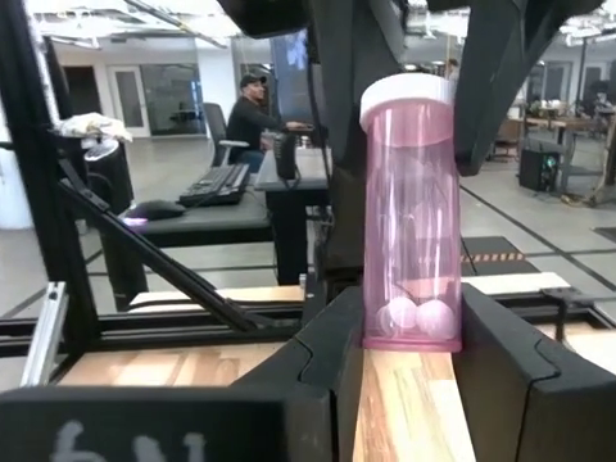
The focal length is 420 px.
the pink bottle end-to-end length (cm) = 6.6
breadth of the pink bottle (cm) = 2.3
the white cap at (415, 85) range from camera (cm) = 10.2
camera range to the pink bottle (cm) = 9.6
